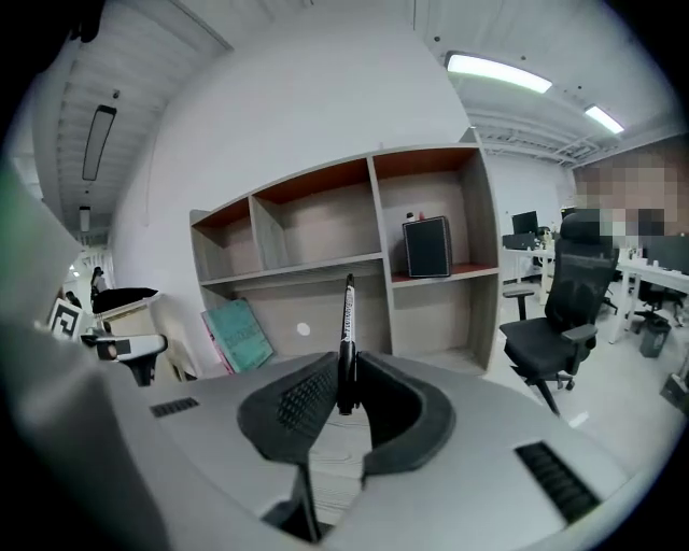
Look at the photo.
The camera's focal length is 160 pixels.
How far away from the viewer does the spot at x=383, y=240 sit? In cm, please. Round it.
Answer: 32 cm
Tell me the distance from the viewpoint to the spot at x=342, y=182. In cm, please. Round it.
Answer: 41 cm
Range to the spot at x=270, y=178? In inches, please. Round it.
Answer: 19 in
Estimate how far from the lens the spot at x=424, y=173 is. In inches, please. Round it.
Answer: 15 in
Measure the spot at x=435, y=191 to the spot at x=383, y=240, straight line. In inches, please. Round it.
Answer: 10 in
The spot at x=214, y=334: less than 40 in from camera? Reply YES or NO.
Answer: YES
